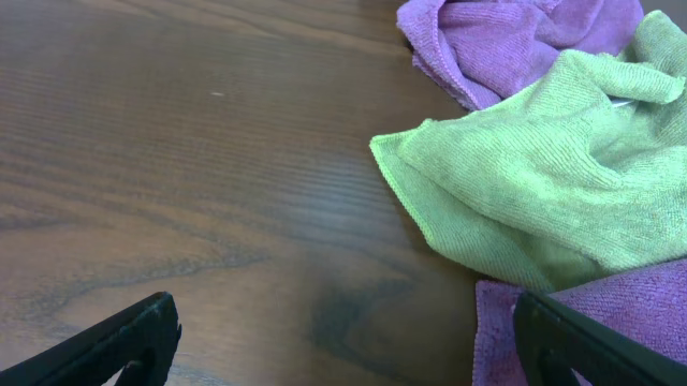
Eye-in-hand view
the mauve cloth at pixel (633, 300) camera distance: 15.0 centimeters
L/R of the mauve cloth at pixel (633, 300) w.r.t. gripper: Right
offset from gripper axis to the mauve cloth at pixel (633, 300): Right: 12.8 centimeters, then down: 3.5 centimeters
